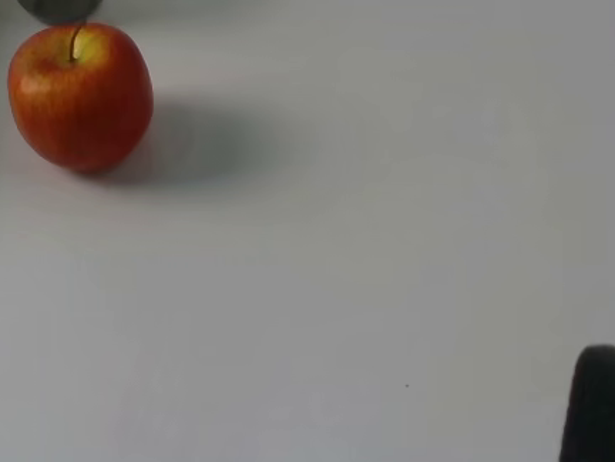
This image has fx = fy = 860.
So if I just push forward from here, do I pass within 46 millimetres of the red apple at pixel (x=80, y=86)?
nope

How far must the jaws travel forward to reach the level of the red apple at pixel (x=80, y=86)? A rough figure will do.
33 centimetres

